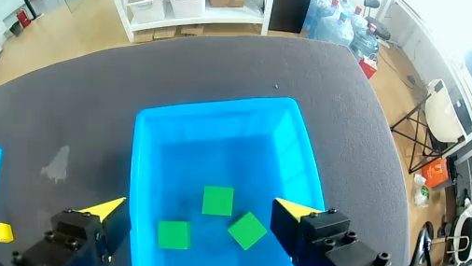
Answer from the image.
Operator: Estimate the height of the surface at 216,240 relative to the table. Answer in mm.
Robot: 0
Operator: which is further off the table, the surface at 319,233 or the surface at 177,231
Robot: surface at 319,233
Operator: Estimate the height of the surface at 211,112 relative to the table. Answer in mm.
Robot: 69
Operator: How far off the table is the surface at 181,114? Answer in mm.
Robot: 71
